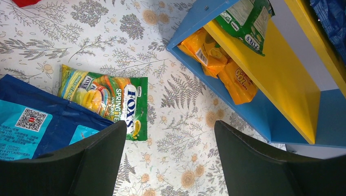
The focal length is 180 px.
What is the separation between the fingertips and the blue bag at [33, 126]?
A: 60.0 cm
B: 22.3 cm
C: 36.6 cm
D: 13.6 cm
B
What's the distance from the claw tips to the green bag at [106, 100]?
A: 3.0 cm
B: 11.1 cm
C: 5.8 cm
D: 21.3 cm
D
